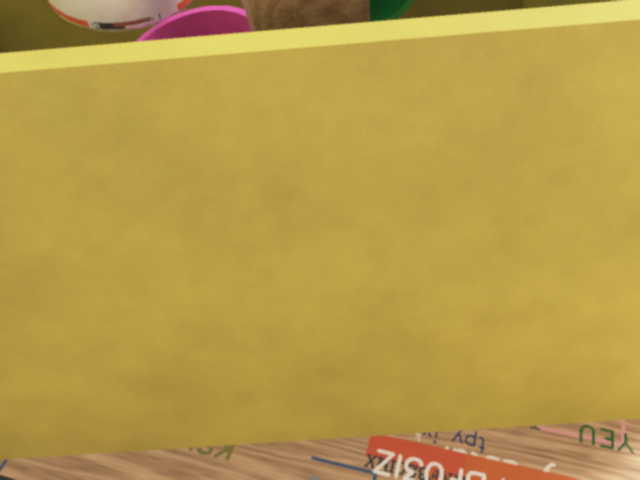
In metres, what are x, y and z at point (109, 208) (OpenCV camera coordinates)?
(-0.068, -0.010, 0.217)

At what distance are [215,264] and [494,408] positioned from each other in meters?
0.16

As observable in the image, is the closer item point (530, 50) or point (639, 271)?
point (530, 50)

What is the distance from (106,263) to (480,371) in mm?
165

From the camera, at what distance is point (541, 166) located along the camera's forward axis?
20.9 centimetres

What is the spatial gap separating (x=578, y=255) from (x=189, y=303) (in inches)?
5.66

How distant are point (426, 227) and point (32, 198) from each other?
5.05 inches

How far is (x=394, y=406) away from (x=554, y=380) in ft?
0.24

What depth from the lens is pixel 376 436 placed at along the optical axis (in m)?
0.34

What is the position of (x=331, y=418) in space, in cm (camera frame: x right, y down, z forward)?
(0.6, 8.6, 32.2)

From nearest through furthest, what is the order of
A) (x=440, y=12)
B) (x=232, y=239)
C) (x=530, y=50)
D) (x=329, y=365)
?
(x=530, y=50) < (x=232, y=239) < (x=329, y=365) < (x=440, y=12)

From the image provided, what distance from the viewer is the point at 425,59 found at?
0.591 feet

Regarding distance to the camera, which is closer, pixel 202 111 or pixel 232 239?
pixel 202 111

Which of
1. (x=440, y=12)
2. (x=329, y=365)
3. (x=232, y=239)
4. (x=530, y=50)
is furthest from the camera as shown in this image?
(x=440, y=12)

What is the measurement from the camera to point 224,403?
0.31 m

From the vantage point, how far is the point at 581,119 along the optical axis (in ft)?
0.64

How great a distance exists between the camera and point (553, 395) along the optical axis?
0.31m

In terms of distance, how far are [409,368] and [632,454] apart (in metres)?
0.12

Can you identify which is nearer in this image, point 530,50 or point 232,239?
point 530,50

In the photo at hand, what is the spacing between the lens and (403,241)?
23.2 cm

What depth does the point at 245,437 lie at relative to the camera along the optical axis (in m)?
0.33

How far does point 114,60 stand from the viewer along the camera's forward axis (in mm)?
179

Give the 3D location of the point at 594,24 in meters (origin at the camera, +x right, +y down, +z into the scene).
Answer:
(0.071, -0.056, 0.174)
